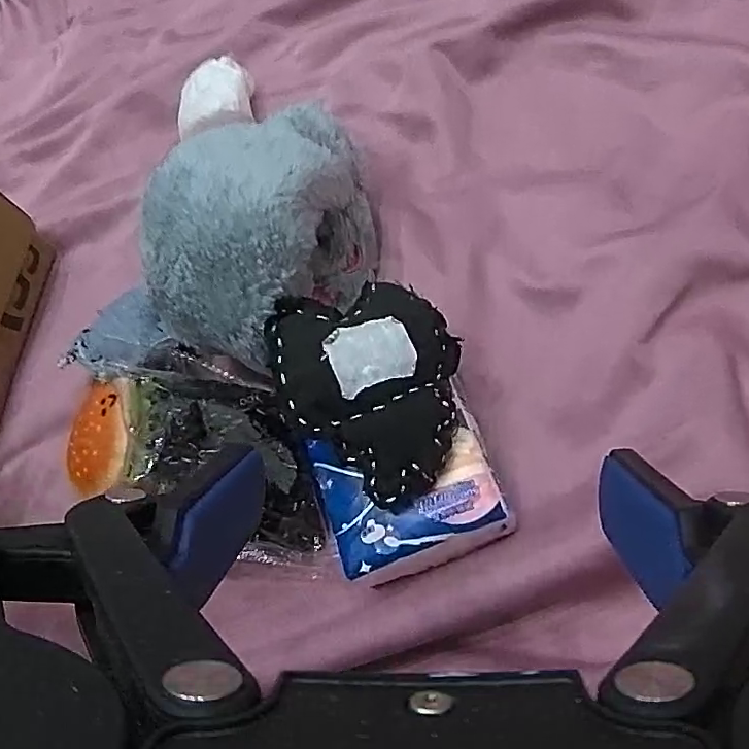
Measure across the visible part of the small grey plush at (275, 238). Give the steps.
Physical size: about 8.5 cm
Opposite edges: (144, 272), (371, 215)
Size in pixels = sqrt((371 - 144)^2 + (272 - 215)^2) = 234 px
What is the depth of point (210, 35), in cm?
45.5
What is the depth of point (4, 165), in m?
0.468
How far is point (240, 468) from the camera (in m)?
0.118
